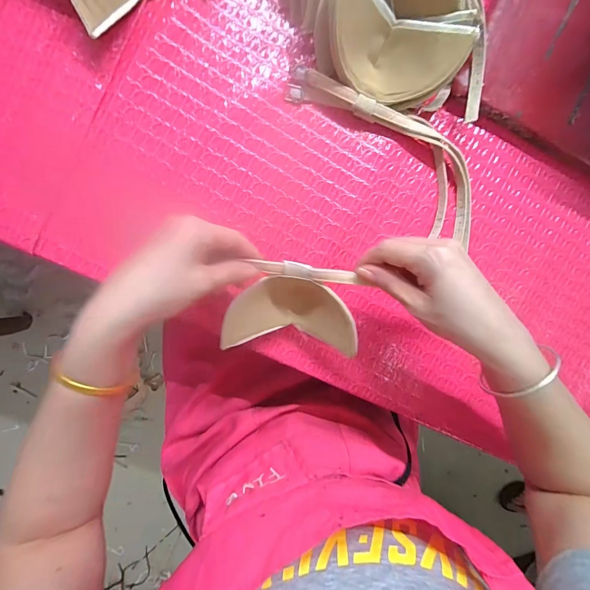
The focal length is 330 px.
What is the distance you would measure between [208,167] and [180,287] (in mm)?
158

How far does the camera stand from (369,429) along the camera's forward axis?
16.26 inches

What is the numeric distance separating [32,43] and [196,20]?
147mm

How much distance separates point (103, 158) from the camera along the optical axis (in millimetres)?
312

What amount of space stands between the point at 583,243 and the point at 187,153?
16.91 inches

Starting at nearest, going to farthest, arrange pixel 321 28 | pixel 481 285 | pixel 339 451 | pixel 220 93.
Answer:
1. pixel 481 285
2. pixel 321 28
3. pixel 220 93
4. pixel 339 451

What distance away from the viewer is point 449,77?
29.6cm

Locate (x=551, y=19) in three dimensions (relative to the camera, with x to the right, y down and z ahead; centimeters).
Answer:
(24.8, -26.6, 32.2)

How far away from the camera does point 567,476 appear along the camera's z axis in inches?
10.24

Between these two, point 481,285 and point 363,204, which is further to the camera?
point 363,204

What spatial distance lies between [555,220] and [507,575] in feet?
1.093

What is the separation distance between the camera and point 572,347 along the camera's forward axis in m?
0.374

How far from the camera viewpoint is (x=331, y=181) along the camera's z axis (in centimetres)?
33.4

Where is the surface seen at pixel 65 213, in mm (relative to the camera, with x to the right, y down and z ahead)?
(-215, -76, 312)

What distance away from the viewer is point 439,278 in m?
0.223

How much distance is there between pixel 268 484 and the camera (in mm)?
303

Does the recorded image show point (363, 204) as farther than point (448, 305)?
Yes

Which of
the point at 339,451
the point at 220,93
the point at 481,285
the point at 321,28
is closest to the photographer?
the point at 481,285

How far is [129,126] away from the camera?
0.313 metres

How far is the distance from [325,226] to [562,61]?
0.282 m

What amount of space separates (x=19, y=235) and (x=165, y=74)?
202mm

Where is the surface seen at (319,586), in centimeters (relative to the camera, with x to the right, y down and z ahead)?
(1.6, 18.9, 21.6)
